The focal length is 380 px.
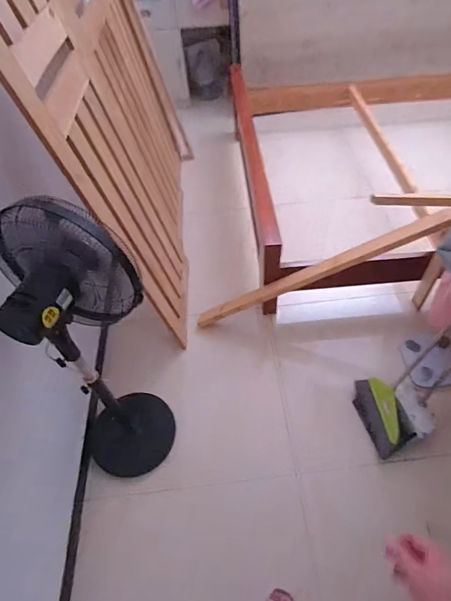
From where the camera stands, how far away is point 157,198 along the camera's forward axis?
1597 millimetres

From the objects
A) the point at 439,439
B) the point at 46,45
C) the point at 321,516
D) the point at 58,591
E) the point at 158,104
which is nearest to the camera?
the point at 46,45

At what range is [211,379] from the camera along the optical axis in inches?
59.42

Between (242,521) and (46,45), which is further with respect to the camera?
(242,521)

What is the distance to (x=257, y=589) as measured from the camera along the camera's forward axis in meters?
1.203

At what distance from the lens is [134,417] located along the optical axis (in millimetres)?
1372

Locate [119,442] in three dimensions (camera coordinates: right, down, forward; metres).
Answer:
(-0.375, 0.515, 1.350)

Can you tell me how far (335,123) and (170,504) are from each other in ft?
8.202

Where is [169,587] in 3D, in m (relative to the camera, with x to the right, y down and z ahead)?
(-0.180, 0.950, 1.210)

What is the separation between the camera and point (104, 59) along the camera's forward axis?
4.621ft

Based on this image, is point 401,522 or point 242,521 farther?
point 242,521

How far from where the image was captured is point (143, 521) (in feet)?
4.165

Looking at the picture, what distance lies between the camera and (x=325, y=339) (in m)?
1.650

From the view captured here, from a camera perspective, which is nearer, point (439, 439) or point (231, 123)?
point (439, 439)

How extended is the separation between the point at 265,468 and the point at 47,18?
1.512 m

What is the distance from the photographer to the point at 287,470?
1.356m

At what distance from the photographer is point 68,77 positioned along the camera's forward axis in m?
1.072

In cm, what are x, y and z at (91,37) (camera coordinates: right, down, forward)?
(-44.6, -88.6, 134.2)

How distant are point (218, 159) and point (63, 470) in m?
1.892

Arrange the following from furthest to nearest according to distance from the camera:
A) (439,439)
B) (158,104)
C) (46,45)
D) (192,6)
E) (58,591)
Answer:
(192,6) > (158,104) > (439,439) > (58,591) > (46,45)

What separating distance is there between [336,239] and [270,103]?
1036 mm

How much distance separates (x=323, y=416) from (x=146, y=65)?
187.5cm

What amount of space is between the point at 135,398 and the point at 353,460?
84.1cm
